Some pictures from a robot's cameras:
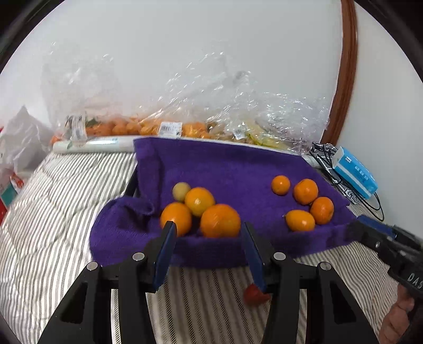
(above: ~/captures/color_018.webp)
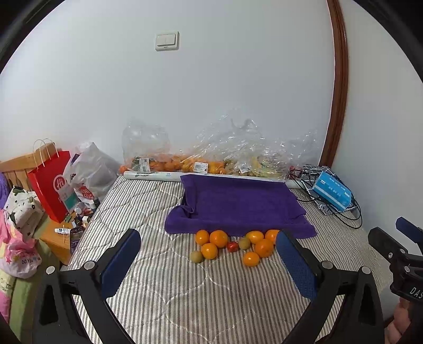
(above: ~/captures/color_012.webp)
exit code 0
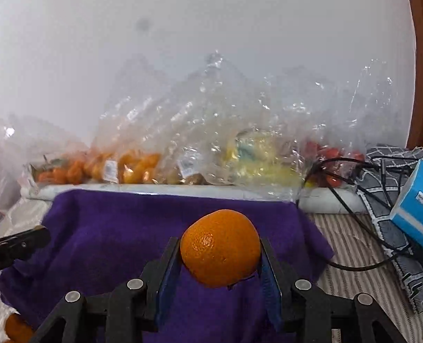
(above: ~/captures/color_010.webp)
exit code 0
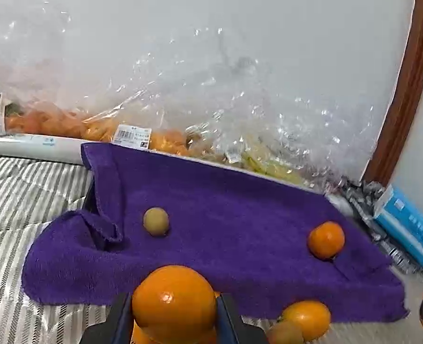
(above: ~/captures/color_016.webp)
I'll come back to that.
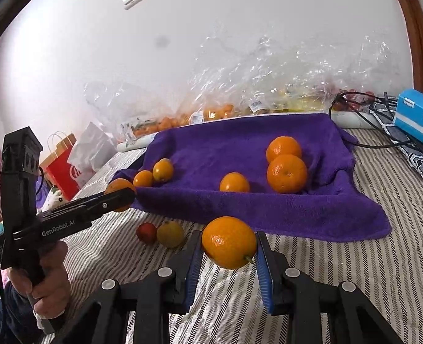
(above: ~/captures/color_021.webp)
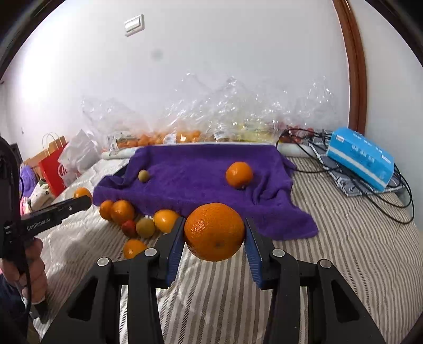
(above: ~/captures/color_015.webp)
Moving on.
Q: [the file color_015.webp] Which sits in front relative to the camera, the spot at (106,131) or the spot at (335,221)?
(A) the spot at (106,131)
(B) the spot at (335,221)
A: (B) the spot at (335,221)
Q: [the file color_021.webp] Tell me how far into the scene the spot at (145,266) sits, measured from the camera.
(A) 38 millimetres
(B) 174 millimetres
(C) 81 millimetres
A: (B) 174 millimetres
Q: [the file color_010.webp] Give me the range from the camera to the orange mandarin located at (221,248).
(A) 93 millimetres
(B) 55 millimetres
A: (A) 93 millimetres
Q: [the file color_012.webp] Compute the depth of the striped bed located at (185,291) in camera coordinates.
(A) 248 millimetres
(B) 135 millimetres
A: (A) 248 millimetres
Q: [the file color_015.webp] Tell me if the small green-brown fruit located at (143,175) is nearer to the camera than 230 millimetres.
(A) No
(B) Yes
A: (A) No
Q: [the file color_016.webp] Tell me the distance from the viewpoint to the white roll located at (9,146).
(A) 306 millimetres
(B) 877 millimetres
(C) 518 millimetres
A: (A) 306 millimetres
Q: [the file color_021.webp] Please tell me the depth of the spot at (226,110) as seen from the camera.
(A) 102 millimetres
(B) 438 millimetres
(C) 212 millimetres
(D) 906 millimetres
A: (B) 438 millimetres
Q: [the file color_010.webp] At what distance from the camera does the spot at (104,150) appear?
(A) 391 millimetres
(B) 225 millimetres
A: (A) 391 millimetres
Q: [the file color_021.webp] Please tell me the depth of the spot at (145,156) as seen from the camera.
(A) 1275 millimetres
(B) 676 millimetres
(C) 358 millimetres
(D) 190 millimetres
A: (C) 358 millimetres
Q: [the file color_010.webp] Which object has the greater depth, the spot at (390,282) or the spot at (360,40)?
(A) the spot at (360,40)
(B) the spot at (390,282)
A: (A) the spot at (360,40)
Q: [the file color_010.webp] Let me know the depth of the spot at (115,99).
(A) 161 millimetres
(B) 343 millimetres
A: (B) 343 millimetres
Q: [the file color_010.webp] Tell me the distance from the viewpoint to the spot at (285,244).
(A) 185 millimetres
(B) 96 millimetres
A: (A) 185 millimetres
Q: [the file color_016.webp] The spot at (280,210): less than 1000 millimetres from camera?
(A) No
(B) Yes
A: (B) Yes
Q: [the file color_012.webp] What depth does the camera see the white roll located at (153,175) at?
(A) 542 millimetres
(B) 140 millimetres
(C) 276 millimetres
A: (A) 542 millimetres
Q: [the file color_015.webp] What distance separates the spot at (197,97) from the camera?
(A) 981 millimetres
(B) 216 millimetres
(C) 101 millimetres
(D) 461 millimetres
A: (D) 461 millimetres
